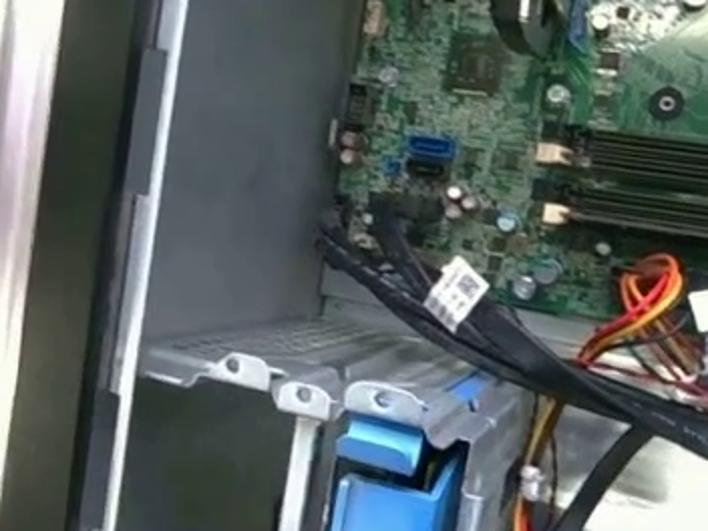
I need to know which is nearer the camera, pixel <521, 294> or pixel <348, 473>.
Pixel <348, 473>
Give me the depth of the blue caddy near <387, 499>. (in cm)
16.9 centimetres
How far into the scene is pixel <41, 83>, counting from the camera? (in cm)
39.6 centimetres
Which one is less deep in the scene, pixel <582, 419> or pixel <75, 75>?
Pixel <75, 75>
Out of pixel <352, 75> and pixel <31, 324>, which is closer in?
Pixel <31, 324>
